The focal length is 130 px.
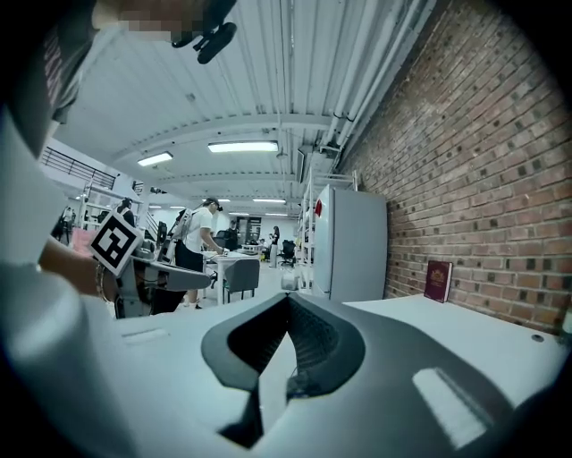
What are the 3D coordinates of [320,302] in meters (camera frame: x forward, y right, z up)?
(0.086, 0.022, -0.053)

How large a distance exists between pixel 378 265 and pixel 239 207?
3820mm

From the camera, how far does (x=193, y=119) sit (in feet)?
5.215

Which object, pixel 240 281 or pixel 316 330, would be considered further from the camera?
pixel 240 281

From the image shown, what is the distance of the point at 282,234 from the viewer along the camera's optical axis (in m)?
4.147

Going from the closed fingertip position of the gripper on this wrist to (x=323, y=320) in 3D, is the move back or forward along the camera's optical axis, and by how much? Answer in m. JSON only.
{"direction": "back", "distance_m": 0.041}

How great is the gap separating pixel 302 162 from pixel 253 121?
3.754 feet

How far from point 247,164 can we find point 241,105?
63.90 inches

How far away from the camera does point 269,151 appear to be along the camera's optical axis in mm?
2578

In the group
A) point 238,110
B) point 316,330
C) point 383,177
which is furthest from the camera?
point 238,110

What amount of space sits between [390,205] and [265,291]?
251.9 centimetres

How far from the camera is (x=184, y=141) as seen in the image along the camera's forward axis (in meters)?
1.987

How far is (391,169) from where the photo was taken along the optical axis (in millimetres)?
975

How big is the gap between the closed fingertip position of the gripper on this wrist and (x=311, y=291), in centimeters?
142.5

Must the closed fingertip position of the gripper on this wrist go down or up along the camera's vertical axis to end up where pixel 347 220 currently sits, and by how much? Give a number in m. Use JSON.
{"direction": "up", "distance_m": 0.099}

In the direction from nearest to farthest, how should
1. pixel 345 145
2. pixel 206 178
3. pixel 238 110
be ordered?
pixel 238 110
pixel 345 145
pixel 206 178

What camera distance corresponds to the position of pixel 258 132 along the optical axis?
6.626 feet

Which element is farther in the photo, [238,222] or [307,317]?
[238,222]

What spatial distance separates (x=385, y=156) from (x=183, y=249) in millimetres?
2294

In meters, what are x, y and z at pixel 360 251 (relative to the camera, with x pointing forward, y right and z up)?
(0.951, 0.551, -0.193)

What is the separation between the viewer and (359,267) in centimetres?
93.8

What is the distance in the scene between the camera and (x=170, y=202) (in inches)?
135.54

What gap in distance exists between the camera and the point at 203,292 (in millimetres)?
1833

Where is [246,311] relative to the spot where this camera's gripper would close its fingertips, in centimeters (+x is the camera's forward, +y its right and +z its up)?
(-3.4, -1.9, 0.1)

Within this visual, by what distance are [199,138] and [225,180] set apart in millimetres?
1515

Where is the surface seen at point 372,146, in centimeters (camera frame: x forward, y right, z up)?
(123.6, 93.5, 89.8)

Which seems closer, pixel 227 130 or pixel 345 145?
pixel 227 130
